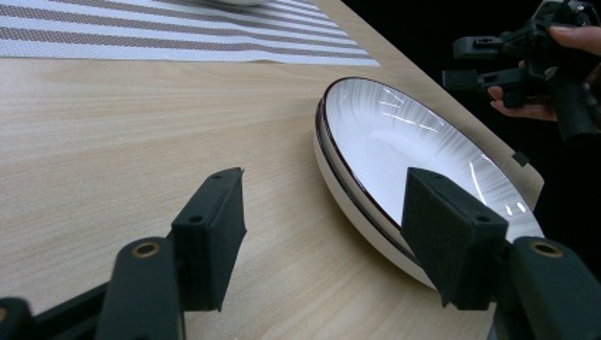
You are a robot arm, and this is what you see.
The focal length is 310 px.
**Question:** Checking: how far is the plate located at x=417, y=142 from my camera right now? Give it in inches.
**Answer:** 11.0

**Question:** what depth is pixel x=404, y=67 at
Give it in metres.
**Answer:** 0.479

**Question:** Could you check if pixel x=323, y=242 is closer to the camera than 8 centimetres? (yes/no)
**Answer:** no

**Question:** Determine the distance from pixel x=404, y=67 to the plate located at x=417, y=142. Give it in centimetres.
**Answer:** 24.7

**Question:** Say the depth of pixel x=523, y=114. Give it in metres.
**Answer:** 0.341

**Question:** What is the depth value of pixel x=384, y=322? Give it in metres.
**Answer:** 0.155

